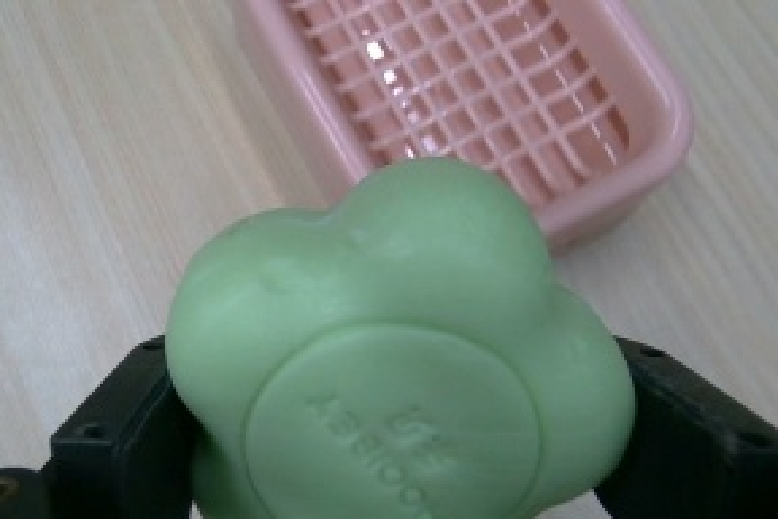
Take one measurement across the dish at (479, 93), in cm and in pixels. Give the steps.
Actual span: about 9.0 cm
Opposite edges: (314, 124), (690, 124)
Apparent span = 690 - 314 = 376 px
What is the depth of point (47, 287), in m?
0.170
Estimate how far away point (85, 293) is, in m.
0.169
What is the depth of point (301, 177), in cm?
17.4
